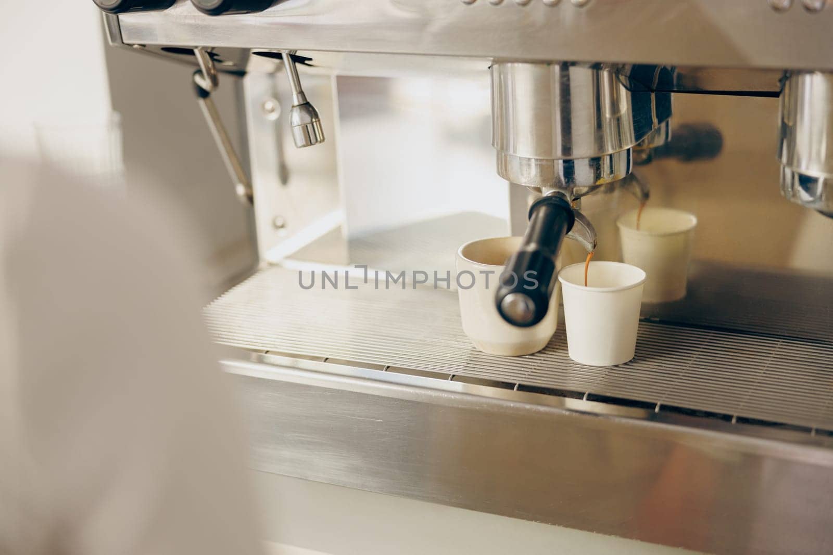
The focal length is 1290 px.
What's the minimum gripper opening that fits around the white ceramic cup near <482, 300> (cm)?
6.7 centimetres.
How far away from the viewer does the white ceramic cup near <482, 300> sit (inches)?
33.1 inches.
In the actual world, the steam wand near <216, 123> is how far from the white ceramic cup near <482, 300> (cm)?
25.5 centimetres.
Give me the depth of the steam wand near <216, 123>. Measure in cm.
95.1 centimetres.
